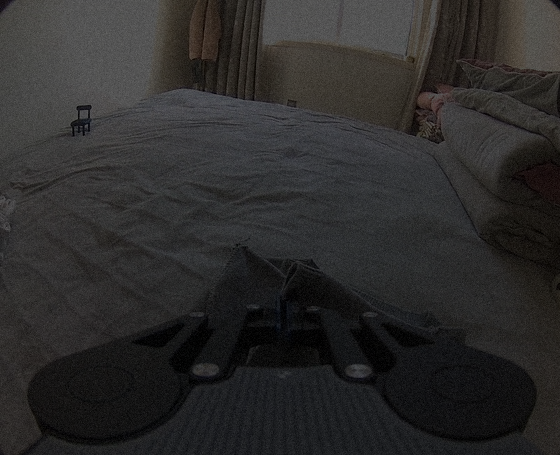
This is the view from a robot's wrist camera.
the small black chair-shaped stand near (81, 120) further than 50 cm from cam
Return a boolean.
true
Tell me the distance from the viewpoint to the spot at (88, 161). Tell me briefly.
Approximately 50.5 cm.
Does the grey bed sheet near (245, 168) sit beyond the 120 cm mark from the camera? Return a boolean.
false
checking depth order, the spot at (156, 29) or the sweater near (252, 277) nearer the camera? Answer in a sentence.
The sweater near (252, 277) sits closer.
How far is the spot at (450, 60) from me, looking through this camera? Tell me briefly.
140.3 cm, roughly.
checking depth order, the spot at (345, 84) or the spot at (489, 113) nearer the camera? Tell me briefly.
The spot at (489, 113).
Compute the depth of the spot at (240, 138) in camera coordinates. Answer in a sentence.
It's 70.1 cm away.
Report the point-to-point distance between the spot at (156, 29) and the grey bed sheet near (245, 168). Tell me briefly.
Around 209.5 cm, point to point.
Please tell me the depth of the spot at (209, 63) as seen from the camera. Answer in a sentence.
I'd estimate 202.2 cm.
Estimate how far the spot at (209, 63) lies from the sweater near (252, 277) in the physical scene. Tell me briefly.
249.9 cm or so.
